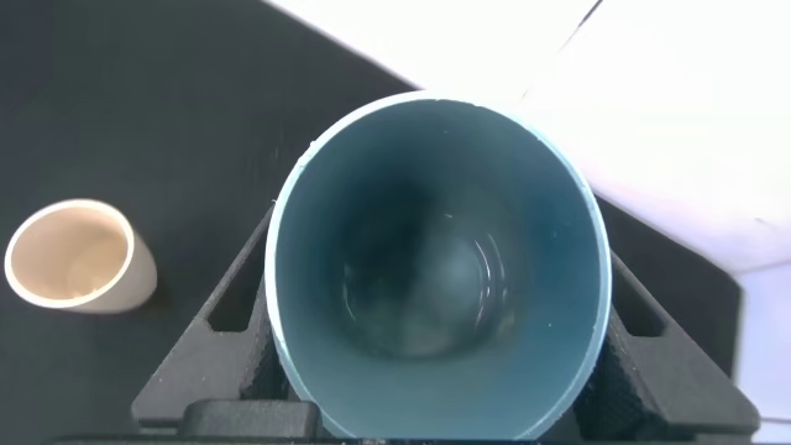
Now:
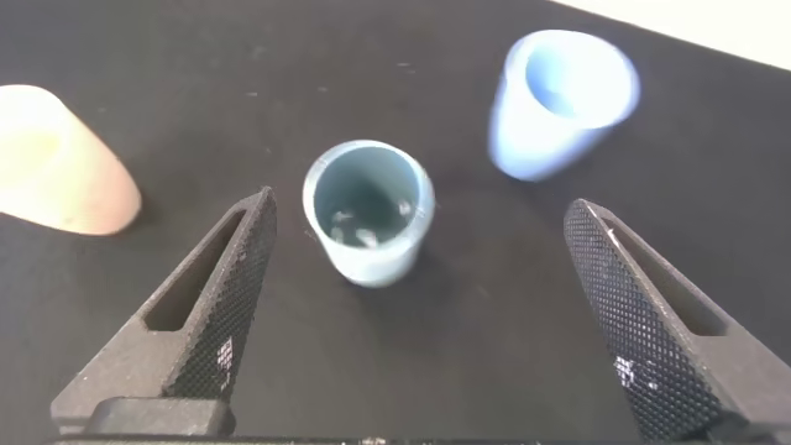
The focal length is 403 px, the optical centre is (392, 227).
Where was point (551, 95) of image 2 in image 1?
hidden
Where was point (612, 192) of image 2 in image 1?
hidden
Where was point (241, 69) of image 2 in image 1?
[259, 168]
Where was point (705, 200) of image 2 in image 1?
hidden
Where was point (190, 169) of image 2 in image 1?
[204, 256]
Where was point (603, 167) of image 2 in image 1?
hidden
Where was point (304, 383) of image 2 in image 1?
out of view
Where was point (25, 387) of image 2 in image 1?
out of view
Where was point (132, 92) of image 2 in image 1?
[158, 173]
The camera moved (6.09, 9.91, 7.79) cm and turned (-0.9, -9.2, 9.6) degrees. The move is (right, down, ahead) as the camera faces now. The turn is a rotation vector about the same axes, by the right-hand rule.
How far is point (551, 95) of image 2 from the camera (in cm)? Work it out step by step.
In image 1: hidden, so can't triangulate
Estimated depth ≈ 33.1 cm
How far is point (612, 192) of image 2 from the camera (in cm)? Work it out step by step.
In image 1: hidden, so can't triangulate
Estimated depth ≈ 35.5 cm
